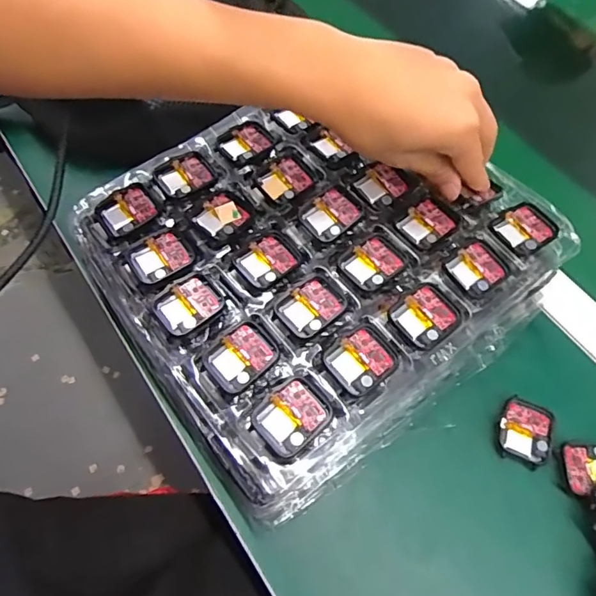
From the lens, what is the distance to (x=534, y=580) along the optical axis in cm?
31.9

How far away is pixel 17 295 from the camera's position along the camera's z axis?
119.3cm

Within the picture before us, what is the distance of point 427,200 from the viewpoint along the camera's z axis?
37.0cm

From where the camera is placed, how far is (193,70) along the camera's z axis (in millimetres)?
276

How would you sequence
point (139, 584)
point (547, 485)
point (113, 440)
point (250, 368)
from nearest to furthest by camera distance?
point (250, 368) → point (547, 485) → point (139, 584) → point (113, 440)

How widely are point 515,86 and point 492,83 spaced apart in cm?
5.2

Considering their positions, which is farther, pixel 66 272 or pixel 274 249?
pixel 66 272

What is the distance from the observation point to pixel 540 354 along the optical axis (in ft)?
1.263

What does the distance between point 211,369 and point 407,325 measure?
13.2 centimetres

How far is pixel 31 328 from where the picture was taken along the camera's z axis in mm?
1162

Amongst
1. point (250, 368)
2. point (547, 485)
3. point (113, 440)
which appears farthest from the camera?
point (113, 440)

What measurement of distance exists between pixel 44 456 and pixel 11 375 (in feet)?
0.676

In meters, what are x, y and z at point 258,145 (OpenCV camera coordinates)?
(-0.032, -0.124, 0.398)

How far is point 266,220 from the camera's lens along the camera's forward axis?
0.368 m

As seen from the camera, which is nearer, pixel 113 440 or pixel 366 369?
pixel 366 369

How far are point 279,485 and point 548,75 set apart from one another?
46.03 inches

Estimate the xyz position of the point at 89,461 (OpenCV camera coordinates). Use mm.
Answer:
(-439, 344, 1032)

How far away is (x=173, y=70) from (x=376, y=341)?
203mm

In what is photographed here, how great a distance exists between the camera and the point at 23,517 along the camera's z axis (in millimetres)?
468

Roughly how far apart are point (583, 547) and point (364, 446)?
15.9cm

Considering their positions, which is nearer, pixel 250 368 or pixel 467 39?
pixel 250 368

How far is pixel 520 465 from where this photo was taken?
351mm

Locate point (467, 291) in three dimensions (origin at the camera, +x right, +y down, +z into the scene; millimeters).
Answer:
(117, -5, 338)
